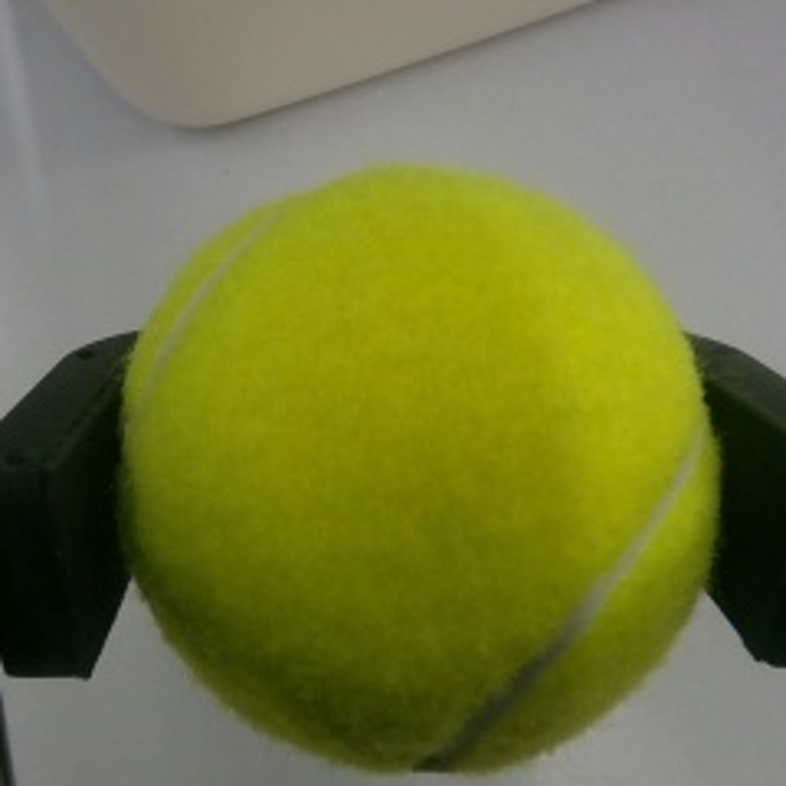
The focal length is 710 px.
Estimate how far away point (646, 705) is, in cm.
19.5
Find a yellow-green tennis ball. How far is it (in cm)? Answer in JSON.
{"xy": [420, 479], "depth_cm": 6.5}
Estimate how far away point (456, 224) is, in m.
0.075
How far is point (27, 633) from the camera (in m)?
0.076
